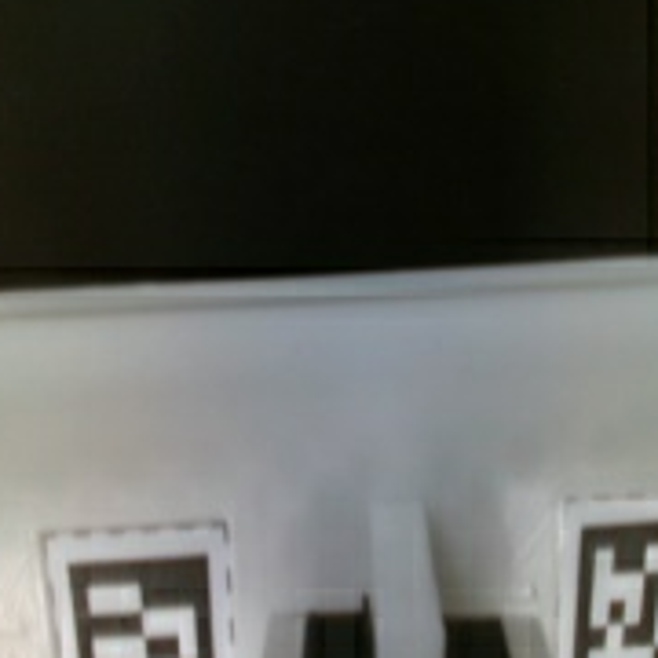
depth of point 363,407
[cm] approximately 10.8 cm
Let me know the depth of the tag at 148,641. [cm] approximately 11.6 cm
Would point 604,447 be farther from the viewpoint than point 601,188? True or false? false
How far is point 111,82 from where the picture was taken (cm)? approximately 13.0 cm
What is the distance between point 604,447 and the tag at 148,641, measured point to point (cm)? approximately 9.1 cm
